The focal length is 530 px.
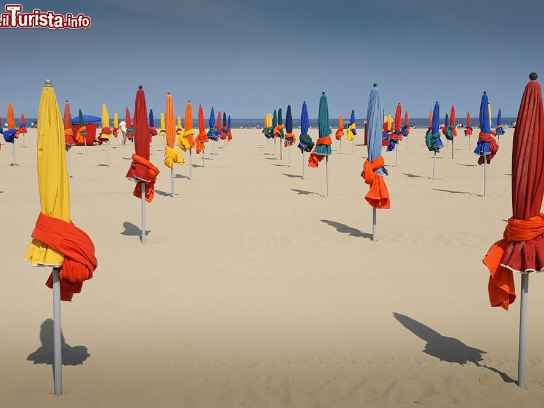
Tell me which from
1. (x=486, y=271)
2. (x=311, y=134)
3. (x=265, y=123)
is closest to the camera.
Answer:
(x=486, y=271)

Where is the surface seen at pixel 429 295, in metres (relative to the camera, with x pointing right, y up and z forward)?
(2.44, -1.42, 8.16)

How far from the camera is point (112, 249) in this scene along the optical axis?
1069cm

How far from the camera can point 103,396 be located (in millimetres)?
5388

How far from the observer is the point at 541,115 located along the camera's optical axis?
5048 millimetres

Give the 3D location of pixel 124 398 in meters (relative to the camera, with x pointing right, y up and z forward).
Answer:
(-1.50, -1.98, 5.34)

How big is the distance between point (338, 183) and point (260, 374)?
1571cm

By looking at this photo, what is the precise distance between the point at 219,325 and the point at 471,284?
4.23 m

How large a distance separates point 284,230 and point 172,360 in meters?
6.56

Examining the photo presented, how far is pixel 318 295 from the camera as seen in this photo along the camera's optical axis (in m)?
8.17

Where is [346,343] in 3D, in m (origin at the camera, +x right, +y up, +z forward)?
(0.92, -1.74, 6.56)

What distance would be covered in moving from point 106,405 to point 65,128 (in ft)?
59.3

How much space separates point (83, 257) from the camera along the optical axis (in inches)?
197

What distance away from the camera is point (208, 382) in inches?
222

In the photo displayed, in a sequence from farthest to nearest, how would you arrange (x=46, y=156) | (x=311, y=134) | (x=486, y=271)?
(x=311, y=134) → (x=486, y=271) → (x=46, y=156)

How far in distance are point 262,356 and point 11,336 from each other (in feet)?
10.6

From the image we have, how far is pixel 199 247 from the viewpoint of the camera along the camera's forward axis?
432 inches

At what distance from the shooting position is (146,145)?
419 inches

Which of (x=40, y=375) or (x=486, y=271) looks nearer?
(x=40, y=375)

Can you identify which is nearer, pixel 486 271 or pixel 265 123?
pixel 486 271

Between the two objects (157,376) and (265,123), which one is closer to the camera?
(157,376)

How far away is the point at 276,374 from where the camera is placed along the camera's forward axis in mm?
5817

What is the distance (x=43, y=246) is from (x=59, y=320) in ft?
2.41
